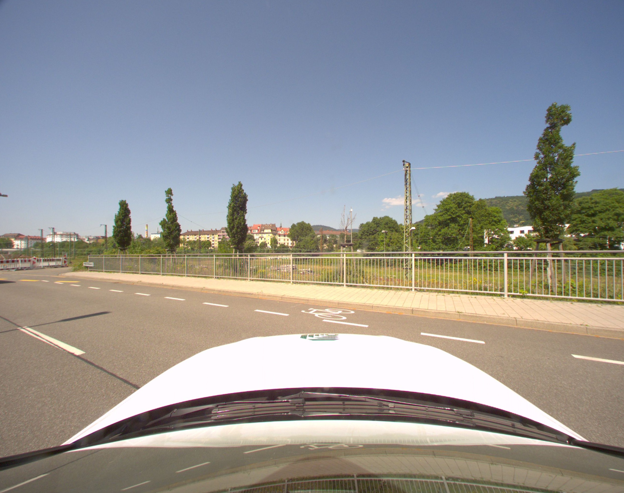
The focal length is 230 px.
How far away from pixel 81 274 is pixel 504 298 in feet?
80.3

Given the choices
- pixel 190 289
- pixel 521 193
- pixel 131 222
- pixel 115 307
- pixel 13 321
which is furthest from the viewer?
pixel 131 222

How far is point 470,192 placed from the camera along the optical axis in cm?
7726

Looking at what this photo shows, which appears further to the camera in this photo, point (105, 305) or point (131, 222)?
point (131, 222)

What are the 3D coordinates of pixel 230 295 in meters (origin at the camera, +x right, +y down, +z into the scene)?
(-3.10, 1.80, 8.48)

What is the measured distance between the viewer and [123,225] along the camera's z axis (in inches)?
820

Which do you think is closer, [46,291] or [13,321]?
[13,321]

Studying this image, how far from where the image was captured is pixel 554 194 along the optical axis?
7.38 meters

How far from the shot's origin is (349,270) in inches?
429

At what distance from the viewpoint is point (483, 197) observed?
237ft

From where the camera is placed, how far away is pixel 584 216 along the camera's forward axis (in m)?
58.5

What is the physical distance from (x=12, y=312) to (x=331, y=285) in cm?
937

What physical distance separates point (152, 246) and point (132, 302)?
85.9ft

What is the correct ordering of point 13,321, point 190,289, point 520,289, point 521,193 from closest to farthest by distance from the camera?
1. point 13,321
2. point 520,289
3. point 521,193
4. point 190,289

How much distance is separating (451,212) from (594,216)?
103 ft

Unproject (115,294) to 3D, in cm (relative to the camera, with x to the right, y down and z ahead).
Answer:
(-777, 187, 903)

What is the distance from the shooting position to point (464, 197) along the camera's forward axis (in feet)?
250

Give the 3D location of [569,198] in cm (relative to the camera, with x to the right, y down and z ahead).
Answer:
(778, -142, 716)

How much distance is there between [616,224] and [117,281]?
91308 mm

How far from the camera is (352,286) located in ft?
29.3

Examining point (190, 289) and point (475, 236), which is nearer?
point (190, 289)

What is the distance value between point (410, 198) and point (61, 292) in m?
23.7

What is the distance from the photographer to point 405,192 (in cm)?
2186
